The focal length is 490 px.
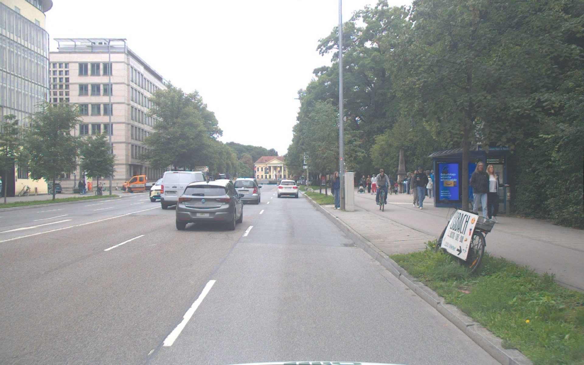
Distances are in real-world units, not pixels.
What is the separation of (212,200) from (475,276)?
8.45 metres

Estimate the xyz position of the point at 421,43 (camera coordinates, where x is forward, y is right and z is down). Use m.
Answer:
(7.53, 1.91, -1.99)

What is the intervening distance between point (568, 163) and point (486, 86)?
6.39 metres

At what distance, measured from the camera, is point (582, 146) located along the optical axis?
42.3 feet

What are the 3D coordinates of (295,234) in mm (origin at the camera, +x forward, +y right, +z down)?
(13752, -44, 1482)

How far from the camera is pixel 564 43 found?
707 cm

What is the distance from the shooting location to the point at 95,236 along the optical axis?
498 inches

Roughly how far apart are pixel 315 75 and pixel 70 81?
130ft

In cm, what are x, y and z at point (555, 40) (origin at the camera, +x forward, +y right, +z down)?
(719, 379, -194)

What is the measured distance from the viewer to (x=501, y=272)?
23.9ft

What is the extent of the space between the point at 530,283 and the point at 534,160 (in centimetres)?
1191

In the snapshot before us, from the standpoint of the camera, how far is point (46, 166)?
34.4m

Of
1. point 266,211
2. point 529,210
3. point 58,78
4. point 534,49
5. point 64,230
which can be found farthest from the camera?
point 58,78

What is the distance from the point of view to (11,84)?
4505 cm

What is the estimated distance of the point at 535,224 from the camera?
1383 centimetres

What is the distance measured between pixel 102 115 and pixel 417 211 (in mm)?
70285

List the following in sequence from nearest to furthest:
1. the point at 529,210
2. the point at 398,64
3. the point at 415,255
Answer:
the point at 398,64
the point at 415,255
the point at 529,210

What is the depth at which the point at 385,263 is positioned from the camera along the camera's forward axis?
937cm

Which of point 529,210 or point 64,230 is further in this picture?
point 529,210

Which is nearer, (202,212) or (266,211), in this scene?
(202,212)

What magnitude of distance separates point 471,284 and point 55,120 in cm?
3540

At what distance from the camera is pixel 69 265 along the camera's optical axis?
8.47m

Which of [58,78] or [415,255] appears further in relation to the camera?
[58,78]
